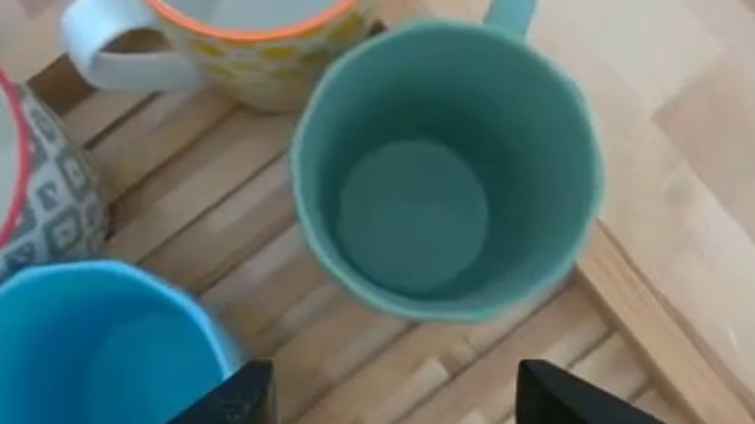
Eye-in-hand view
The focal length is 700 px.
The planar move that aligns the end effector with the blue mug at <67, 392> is 116 mm left and 84 mm down.
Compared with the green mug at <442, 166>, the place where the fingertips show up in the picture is lower.
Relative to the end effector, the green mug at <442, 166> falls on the right.
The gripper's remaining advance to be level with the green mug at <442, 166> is 191 mm.
